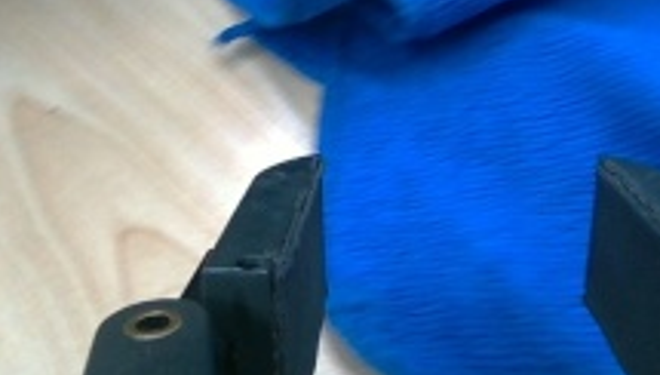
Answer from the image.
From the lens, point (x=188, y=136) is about 173 mm away.
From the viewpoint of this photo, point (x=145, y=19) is 199 mm away.
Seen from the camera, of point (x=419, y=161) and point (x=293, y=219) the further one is point (x=419, y=161).
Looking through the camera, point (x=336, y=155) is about 158 mm away.
